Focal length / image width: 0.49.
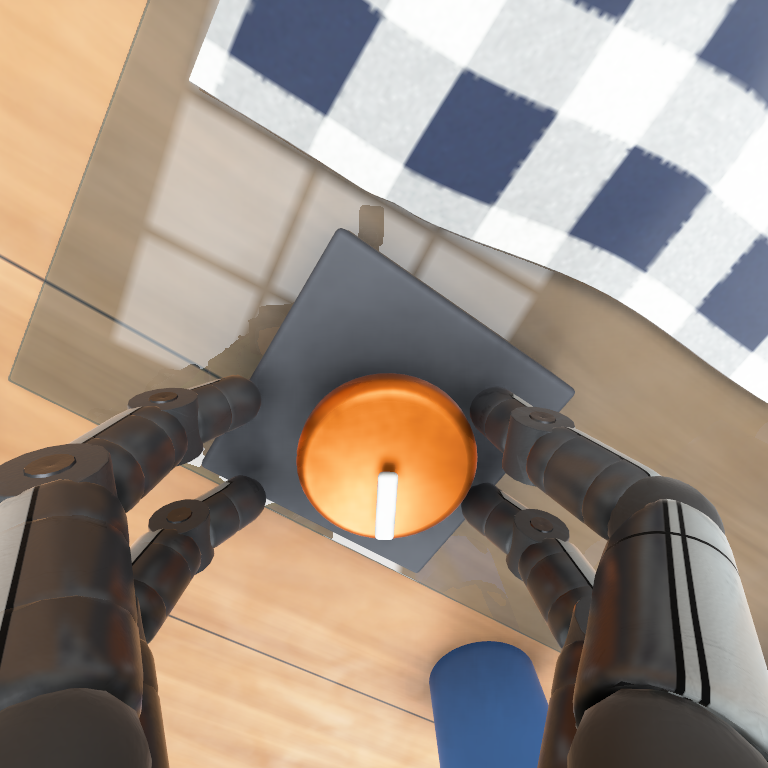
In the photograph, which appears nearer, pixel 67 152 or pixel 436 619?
pixel 67 152

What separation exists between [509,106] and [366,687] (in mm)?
283

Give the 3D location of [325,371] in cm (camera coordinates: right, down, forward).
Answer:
(-2.0, -0.4, 13.5)

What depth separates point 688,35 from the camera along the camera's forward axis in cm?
12.1

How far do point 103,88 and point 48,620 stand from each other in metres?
0.15

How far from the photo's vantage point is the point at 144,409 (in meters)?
0.09

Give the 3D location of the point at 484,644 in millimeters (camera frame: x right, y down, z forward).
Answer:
(54, 140, 212)

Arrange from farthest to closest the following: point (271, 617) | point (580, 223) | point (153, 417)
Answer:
point (271, 617), point (580, 223), point (153, 417)

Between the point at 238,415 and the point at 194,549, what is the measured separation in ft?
0.12

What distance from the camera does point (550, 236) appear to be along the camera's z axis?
0.14m

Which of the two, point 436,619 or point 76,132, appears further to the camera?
point 436,619

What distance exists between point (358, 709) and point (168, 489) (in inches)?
6.82

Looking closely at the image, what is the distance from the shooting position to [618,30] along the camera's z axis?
0.394ft

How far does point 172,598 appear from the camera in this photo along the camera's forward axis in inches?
3.84

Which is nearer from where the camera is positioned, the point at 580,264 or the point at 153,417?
the point at 153,417

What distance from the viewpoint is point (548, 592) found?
101 millimetres

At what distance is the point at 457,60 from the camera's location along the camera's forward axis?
12.1cm

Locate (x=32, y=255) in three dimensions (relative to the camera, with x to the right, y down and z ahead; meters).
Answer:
(-0.124, -0.045, 0.140)

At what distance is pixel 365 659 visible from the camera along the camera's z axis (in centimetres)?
21.6

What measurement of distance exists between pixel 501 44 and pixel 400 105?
0.114ft

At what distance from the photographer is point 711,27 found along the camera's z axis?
12.0 centimetres

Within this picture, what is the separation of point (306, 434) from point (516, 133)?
0.12 meters

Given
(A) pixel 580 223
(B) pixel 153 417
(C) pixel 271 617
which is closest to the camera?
(B) pixel 153 417
